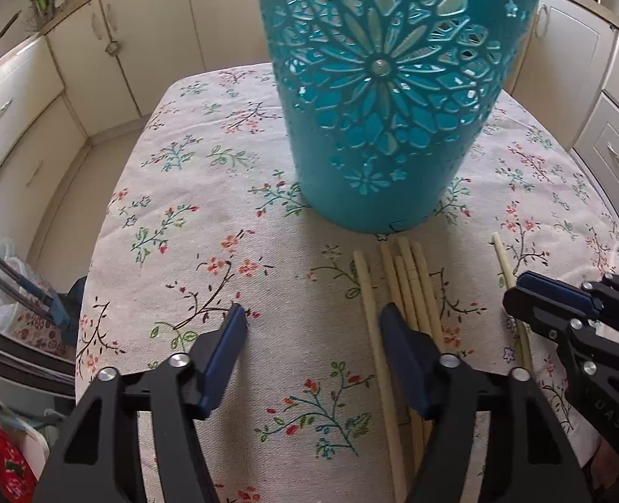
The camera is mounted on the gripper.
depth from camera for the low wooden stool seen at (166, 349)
Not visible.

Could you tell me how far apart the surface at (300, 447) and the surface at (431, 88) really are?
14.7 cm.

